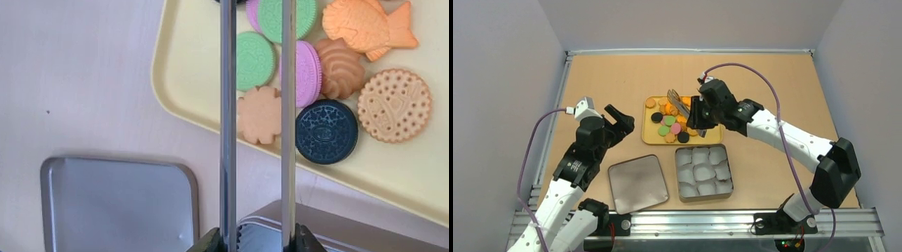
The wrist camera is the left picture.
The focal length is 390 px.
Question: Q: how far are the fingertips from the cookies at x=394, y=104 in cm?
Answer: around 15.6 centimetres

